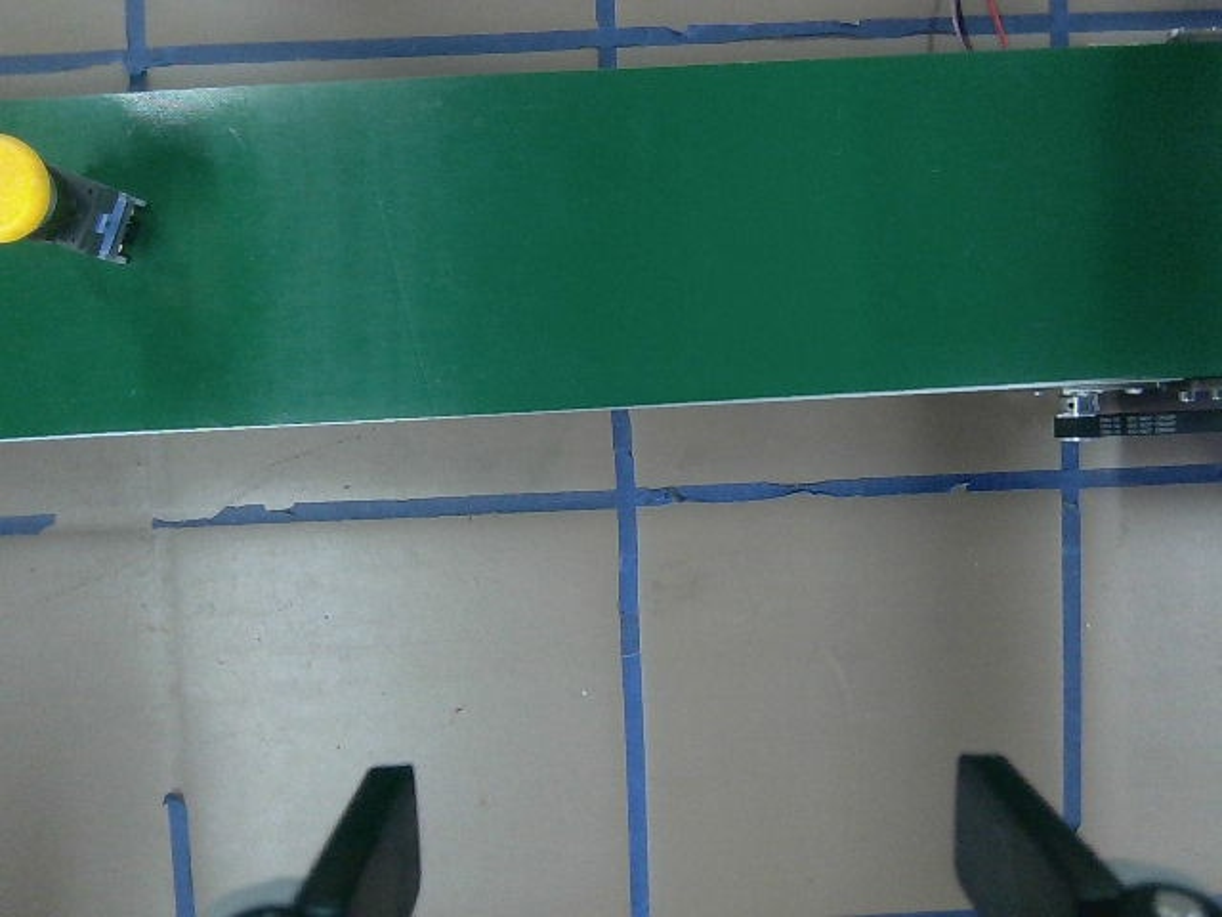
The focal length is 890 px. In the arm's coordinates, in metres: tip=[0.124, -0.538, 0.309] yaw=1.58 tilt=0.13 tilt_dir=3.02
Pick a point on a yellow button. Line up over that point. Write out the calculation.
Yellow button: at (27, 191)
Going straight down, the gripper lands at: (631, 574)
Gap right in the image ≈ -0.227 m
Gap up in the image ≈ 0.165 m
Image right, in the arm's axes = (cos(yaw), sin(yaw)) = (cos(1.58), sin(1.58)) = (-0.009, 1.000)
Image up, in the arm's axes = (-sin(yaw), cos(yaw)) = (-1.000, -0.009)
Move = gap right × image right + gap up × image up = -0.227 × (-0.009, 1.000) + 0.165 × (-1.000, -0.009) = (-0.163, -0.228) m
Target = tip + move = (0.124, -0.538) + (-0.163, -0.228) = (-0.039, -0.766) m
Length of the move = √((-0.163)² + (-0.228)²) = 0.280 m
Lined up before moving (within 0.02 m)? 0.280 ≥ 0.02, so no
